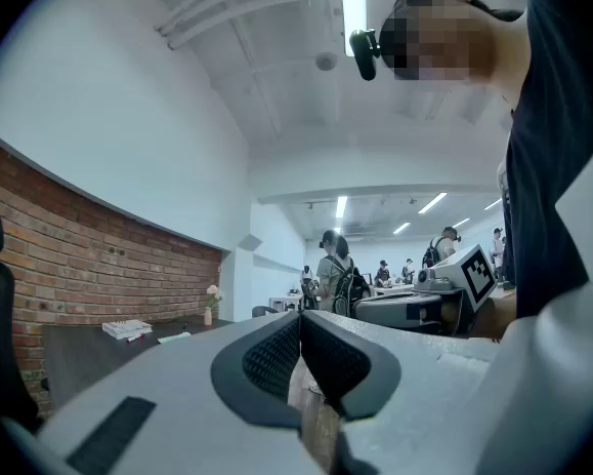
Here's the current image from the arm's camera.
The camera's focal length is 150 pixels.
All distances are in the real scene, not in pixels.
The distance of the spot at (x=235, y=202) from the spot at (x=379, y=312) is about 1.9 metres.
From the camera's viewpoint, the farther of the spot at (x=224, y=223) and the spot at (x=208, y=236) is the spot at (x=224, y=223).
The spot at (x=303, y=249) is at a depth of 5.6 metres.
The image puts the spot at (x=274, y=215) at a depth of 3.2 metres.
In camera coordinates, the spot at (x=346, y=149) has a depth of 1.8 metres.
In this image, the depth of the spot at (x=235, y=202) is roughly 1.8 metres.
